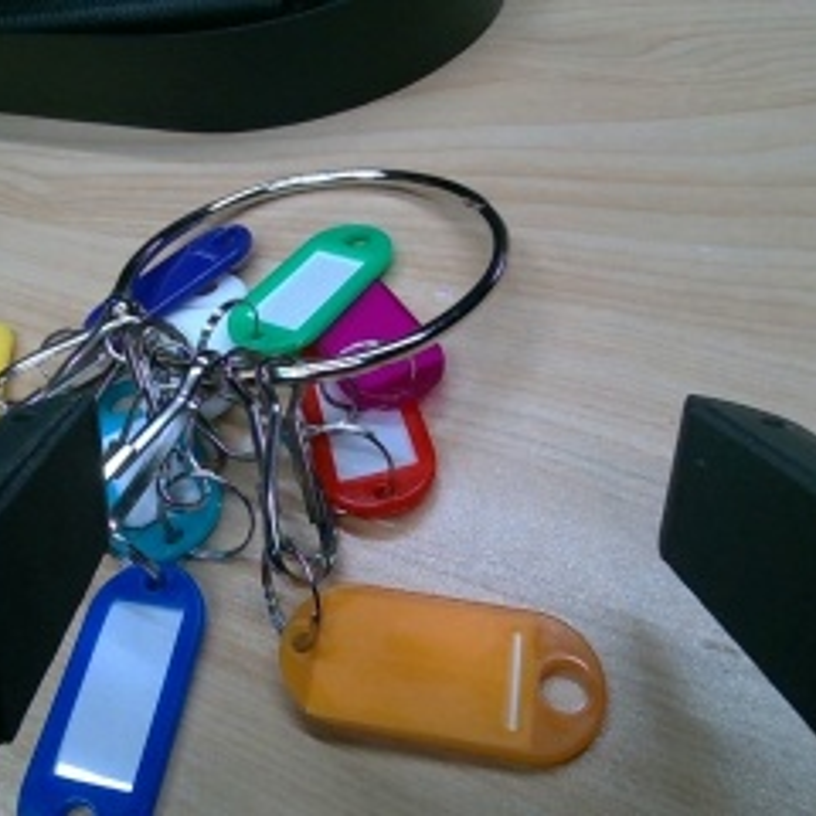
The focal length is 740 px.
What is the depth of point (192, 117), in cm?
22.0
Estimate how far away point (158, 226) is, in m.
0.199
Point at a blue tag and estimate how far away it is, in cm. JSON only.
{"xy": [120, 678], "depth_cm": 11.9}
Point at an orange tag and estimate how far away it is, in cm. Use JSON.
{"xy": [443, 671], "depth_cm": 10.8}
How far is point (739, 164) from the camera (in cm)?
17.0
